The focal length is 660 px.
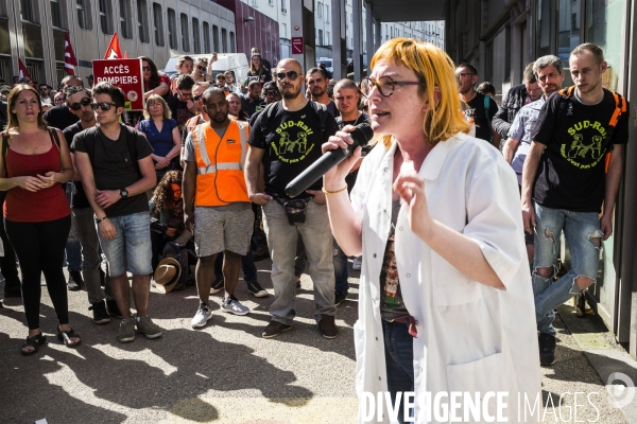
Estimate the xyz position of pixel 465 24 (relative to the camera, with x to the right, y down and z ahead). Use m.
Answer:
(4.99, -6.36, 22.42)

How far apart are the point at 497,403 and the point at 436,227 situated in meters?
0.64

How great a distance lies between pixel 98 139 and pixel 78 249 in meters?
2.27

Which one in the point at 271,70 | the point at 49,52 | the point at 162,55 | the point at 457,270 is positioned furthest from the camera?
the point at 162,55

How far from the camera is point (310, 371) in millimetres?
4715

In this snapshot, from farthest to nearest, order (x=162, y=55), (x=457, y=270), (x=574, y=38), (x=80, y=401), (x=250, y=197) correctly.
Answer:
(x=162, y=55) > (x=574, y=38) > (x=250, y=197) > (x=80, y=401) > (x=457, y=270)

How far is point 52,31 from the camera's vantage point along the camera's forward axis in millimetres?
24875

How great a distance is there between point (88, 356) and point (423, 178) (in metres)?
4.04

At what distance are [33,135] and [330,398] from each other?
10.5ft

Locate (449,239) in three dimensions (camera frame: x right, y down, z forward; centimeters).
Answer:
(38, 8, 193)

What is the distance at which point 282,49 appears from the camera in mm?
58656

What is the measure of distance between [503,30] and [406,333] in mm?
11706

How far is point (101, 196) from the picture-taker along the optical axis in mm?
5332

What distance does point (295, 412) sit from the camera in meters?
4.06

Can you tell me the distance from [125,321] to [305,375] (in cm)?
179

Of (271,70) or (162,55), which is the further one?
(162,55)

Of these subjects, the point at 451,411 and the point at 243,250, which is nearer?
the point at 451,411

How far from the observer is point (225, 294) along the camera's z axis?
245 inches

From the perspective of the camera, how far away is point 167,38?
35.3 metres

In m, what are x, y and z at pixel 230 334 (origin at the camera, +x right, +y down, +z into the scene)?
(-0.74, 1.04, 5.58)

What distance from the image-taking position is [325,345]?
5250mm

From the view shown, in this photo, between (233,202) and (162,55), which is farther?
(162,55)

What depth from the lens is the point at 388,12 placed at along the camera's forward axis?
1422 inches
